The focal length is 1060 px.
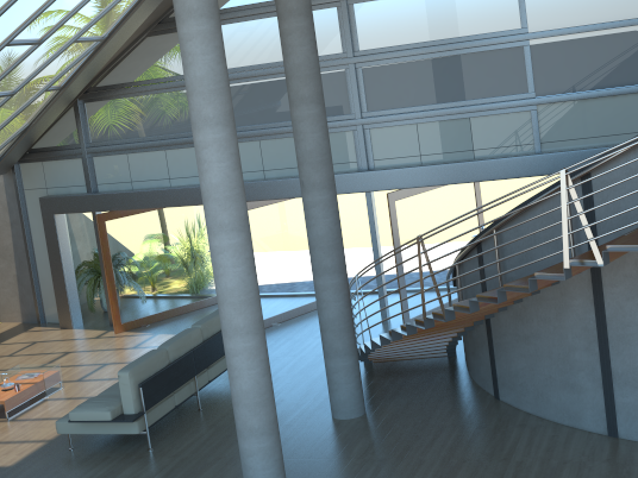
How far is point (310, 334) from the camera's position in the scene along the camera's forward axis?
1545cm

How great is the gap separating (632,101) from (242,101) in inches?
221

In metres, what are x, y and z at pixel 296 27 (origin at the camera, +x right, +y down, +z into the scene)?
(-0.23, -2.21, 10.95)

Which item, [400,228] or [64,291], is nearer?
[400,228]

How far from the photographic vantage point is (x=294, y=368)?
13872mm

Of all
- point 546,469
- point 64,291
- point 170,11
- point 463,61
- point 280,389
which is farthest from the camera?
point 64,291

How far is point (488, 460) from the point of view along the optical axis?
32.8ft

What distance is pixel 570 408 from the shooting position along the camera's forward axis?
10.5 m

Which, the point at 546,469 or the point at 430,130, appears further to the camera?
the point at 430,130

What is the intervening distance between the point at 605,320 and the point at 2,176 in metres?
12.0

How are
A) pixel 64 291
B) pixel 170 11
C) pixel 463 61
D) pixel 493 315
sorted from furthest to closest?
pixel 64 291 > pixel 170 11 > pixel 463 61 > pixel 493 315

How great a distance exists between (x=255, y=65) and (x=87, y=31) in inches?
99.3

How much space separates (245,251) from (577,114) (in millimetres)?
6752

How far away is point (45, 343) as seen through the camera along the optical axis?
56.3 ft

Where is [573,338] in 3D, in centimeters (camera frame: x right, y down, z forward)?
(245, 96, 1029)

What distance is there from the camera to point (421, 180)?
14680 millimetres

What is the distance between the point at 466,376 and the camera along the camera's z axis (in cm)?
1258

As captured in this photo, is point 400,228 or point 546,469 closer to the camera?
point 546,469

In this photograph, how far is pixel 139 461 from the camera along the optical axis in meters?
11.2

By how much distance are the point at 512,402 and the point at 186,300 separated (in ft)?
26.0

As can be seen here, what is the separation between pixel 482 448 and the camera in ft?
33.8

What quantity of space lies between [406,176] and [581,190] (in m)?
5.08

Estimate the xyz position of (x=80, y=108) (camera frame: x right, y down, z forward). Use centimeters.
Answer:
(-390, -213, 1714)
